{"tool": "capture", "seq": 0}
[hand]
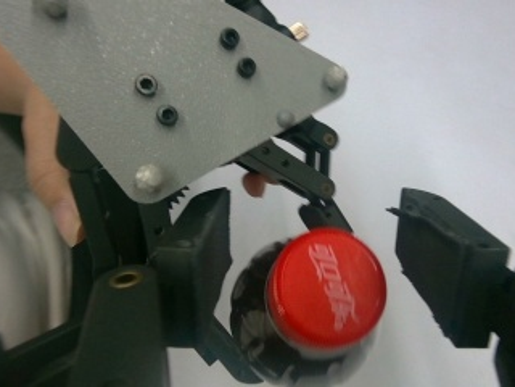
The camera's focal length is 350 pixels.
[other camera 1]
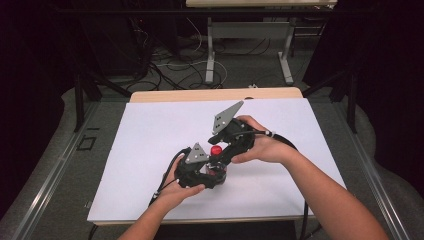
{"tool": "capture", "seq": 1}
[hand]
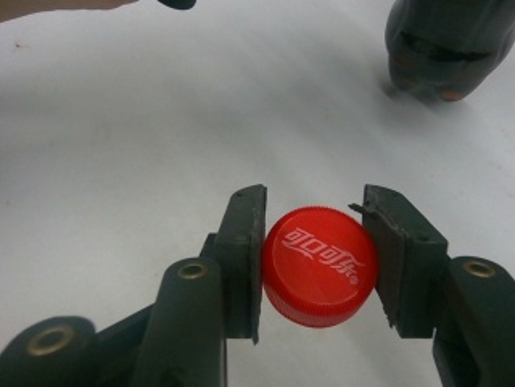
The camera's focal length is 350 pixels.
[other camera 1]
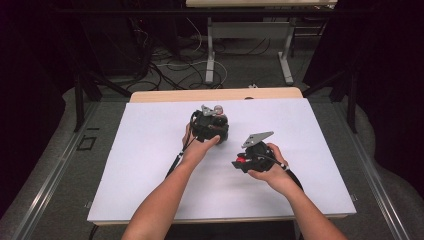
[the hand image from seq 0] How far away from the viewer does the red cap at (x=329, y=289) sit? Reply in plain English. I'd say 7.8 centimeters.
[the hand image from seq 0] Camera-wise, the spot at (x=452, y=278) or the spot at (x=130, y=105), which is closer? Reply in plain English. The spot at (x=130, y=105) is nearer the lens.
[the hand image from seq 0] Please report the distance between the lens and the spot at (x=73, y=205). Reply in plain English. It's about 11.0 centimeters away.
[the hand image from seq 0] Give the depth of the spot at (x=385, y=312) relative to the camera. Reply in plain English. 26.8 centimeters, roughly.
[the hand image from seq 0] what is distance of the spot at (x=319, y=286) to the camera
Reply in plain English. Maybe 7.9 centimeters.
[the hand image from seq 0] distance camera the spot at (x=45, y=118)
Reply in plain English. That's 11.0 centimeters.
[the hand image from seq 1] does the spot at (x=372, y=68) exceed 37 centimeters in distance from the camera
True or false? false
